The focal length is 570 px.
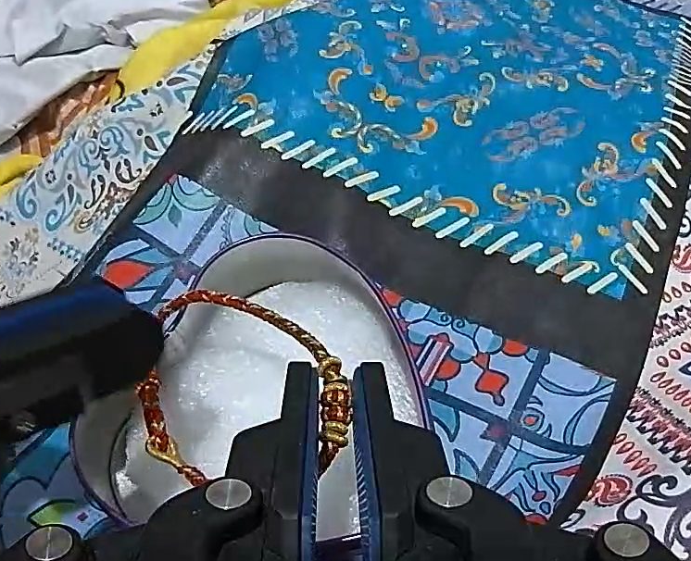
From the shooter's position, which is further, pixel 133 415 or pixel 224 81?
pixel 224 81

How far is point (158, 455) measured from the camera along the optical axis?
0.462 feet

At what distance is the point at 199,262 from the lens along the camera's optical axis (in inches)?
8.44

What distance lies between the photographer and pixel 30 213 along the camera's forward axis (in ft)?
0.942

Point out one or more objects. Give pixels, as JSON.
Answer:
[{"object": "red-and-gold braided cord bracelet", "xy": [250, 304]}]

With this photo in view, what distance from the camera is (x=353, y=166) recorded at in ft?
0.737

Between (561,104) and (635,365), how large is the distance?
0.121 meters

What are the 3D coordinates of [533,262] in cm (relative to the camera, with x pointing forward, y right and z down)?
(19.9, 6.8, -0.6)

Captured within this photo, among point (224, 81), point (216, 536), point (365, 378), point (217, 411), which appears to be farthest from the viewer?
point (224, 81)

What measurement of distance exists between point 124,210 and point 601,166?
0.202 meters

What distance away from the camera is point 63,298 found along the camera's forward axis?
0.392ft

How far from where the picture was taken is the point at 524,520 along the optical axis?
0.076 m

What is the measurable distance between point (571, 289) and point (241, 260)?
4.47 inches

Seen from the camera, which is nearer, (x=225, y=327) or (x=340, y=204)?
(x=225, y=327)

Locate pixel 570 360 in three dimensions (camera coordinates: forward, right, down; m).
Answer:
(0.176, 0.073, 0.027)

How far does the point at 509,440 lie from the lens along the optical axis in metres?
0.165

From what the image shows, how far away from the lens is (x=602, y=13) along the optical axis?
0.307m

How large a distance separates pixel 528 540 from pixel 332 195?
0.167 m
